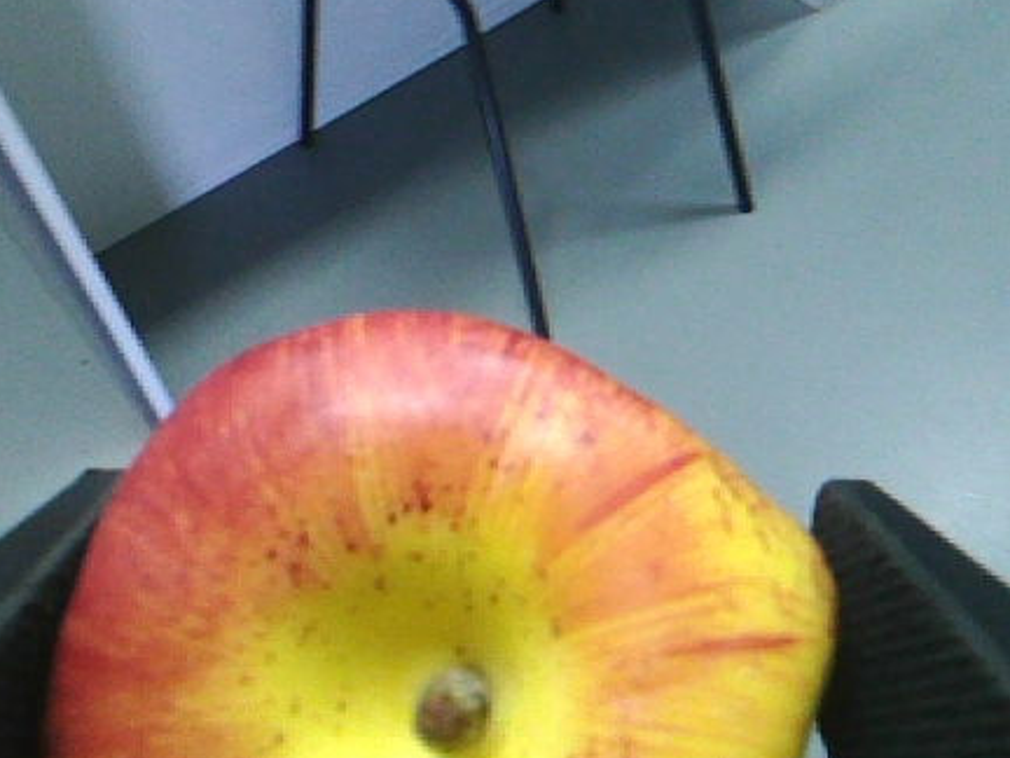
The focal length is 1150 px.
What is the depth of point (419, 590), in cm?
10.0
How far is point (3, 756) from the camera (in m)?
0.09
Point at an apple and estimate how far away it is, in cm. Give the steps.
Pixel: (426, 600)
Edge pixels: (78, 589), (833, 589)
Apparent span = 833 - 78 = 755 px
True span ≈ 6.7 cm
Depth = focal length * true span / apparent span = 1150 * 6.7 / 755 = 10.2 cm
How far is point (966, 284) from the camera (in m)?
1.44
